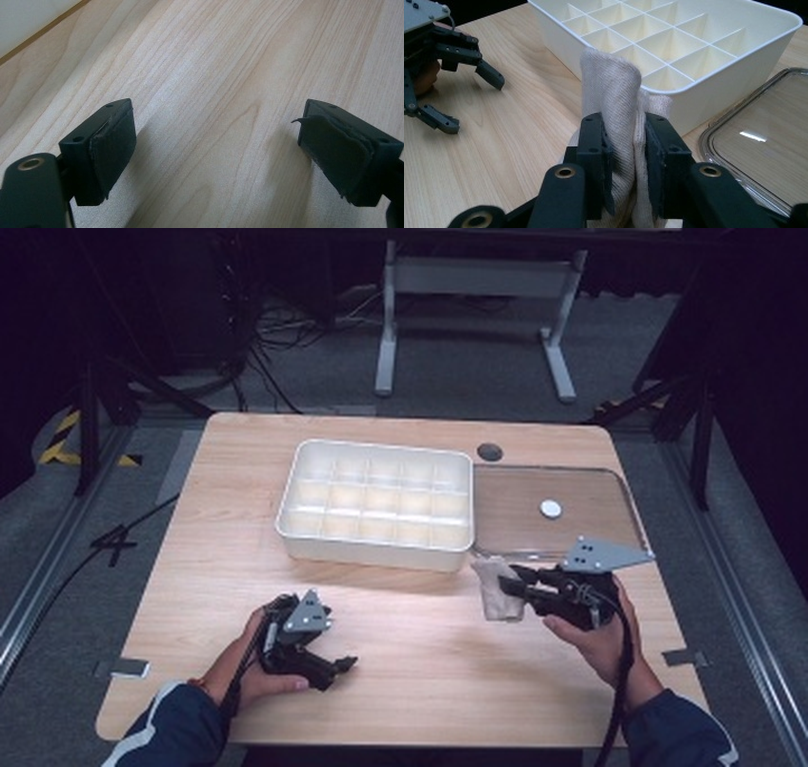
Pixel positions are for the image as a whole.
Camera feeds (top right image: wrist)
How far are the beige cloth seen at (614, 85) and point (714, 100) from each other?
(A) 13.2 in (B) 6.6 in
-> B
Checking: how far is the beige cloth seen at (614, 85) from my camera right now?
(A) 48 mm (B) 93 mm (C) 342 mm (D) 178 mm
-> B
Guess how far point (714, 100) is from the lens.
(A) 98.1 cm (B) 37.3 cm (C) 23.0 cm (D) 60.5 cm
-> C
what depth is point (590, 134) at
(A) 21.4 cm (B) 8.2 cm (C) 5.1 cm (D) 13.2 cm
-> B
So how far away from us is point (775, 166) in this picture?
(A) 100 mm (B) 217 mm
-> B
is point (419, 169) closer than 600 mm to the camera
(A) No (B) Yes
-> B
